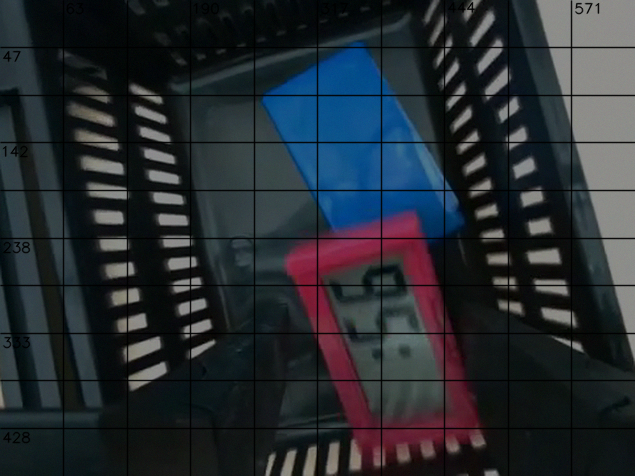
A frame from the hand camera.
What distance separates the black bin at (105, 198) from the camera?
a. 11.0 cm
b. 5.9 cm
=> a
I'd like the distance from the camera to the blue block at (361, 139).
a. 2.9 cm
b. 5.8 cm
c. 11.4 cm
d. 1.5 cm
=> c
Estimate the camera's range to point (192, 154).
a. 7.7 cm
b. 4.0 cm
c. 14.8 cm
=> c
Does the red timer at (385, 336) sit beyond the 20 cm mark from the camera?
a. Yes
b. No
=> b
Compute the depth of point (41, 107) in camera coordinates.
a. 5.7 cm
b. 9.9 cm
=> b
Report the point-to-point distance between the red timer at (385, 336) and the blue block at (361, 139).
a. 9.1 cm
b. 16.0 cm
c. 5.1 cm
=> c
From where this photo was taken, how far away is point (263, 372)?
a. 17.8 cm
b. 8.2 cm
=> b
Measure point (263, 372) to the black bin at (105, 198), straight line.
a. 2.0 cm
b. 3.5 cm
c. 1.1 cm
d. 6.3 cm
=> d
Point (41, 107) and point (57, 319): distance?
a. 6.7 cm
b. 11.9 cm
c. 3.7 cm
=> a
